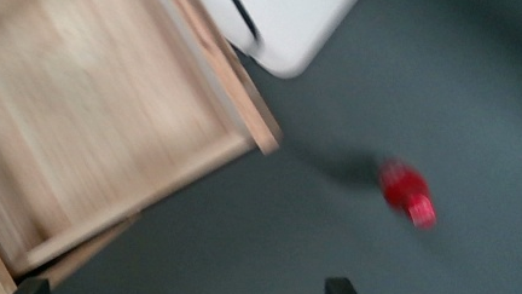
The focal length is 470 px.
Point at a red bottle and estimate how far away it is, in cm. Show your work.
Position in the image: (404, 186)
Edge pixels: (395, 207), (424, 178)
Span in pixels = √((424 − 395)² + (207 − 178)²) = 41 px
Actual span ≈ 4.8 cm
Distance from the camera = focal length × actual span ÷ span in pixels = 470 × 4.8 ÷ 41 = 55.0 cm
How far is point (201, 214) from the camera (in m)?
0.71
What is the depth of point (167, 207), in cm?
71.9
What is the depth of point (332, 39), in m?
0.65
